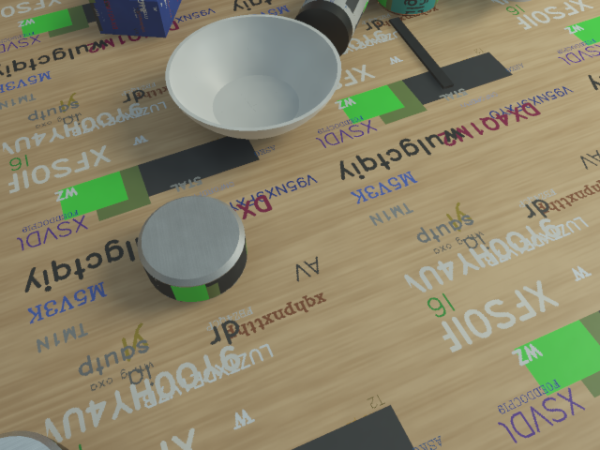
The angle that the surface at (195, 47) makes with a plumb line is 28 deg.
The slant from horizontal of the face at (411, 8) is 90 deg.
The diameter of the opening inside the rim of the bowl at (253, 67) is 0.159 metres.
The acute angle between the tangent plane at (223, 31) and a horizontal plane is 63 deg.
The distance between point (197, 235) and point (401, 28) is 0.364 metres.
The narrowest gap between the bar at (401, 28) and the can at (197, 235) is 0.270 metres.
